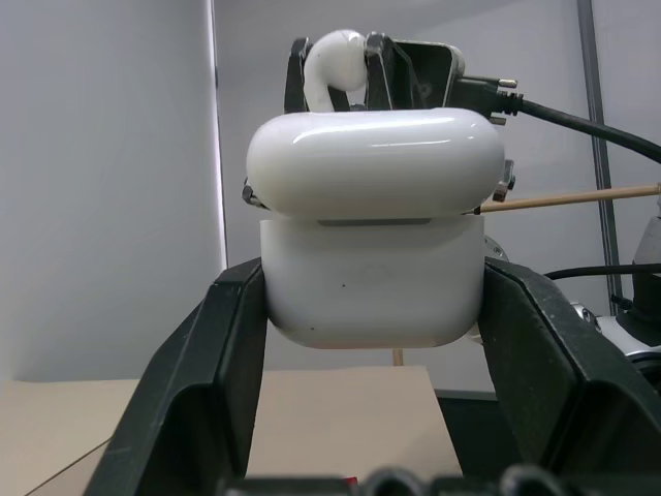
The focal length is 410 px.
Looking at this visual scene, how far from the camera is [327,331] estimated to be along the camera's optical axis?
0.09m

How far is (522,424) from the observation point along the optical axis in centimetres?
7.1

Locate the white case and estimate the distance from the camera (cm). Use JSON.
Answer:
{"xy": [373, 242], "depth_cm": 8.5}

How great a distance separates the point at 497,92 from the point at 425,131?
13.6 cm

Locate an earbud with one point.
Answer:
(333,67)

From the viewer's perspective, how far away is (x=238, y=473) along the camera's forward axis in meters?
0.07

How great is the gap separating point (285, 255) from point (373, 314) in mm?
23

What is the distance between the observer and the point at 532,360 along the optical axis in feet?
0.22

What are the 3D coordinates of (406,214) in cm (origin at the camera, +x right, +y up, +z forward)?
(1.5, 0.7, 7.9)

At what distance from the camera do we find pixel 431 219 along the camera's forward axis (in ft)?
0.27

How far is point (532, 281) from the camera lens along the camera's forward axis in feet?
0.25

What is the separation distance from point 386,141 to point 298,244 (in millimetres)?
28

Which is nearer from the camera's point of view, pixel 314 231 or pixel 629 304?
pixel 314 231

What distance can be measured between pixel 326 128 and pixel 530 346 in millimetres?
52

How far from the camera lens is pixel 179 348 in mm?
64

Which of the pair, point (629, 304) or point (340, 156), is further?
point (629, 304)

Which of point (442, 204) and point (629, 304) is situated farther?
point (629, 304)

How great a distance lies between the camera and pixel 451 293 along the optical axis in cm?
8.5

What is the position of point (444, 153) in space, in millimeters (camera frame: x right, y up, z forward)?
(20, 17, 71)
